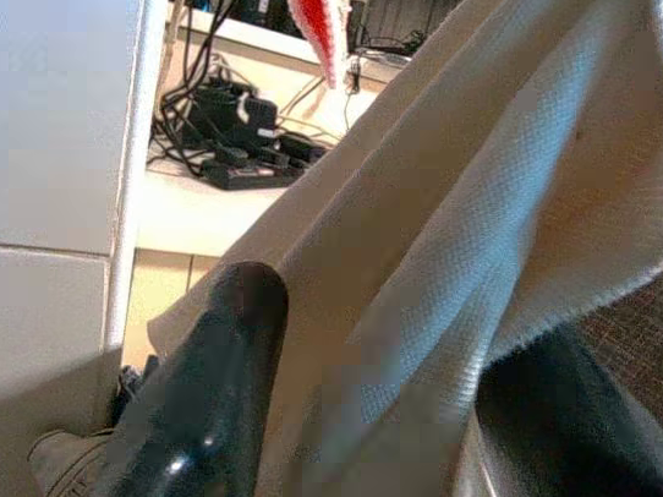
[INFO] measured depth of pixel (135, 44): 0.24 m
[INFO] pixel (74, 129) / pixel (17, 255) distance: 0.07 m
[INFO] pixel (77, 257) depth: 0.27 m
[INFO] camera-to-pixel (74, 129) distance: 0.24 m
